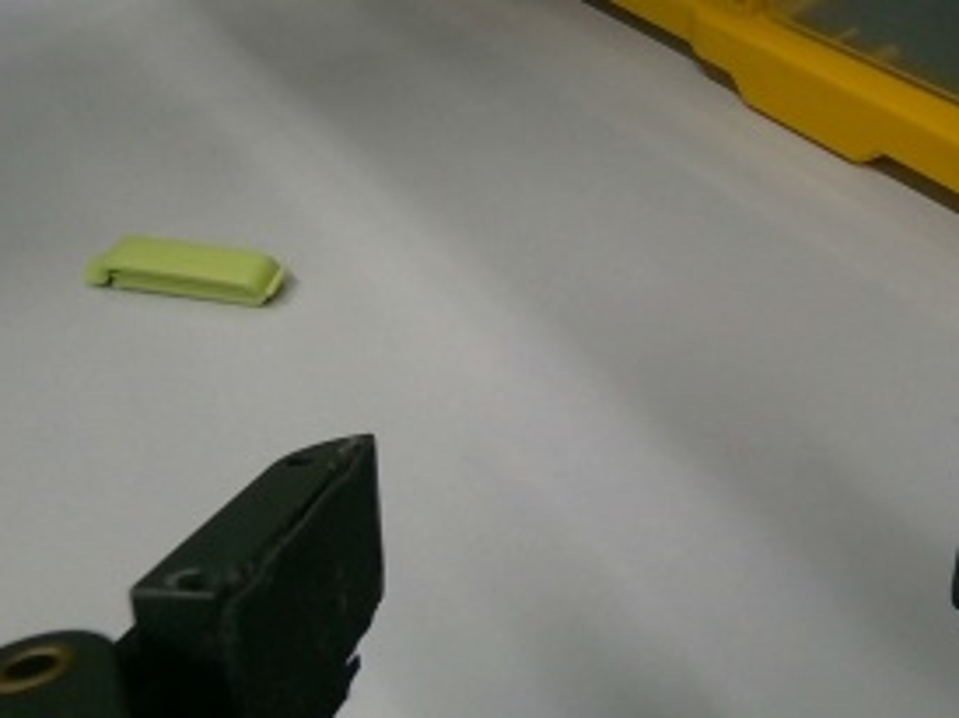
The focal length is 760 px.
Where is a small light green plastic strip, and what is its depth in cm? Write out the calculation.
Location: (169, 267)
Edge pixels: (101, 258), (281, 282)
Size in the image = sqrt((281 - 101)^2 + (282 - 258)^2) = 182 px
Real size ≈ 5.7 cm
Depth = focal length * real size / size in the image = 760 * 5.7 / 182 = 23.8 cm
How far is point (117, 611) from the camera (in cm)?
17.3
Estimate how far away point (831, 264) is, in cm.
21.9
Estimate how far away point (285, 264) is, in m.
0.239
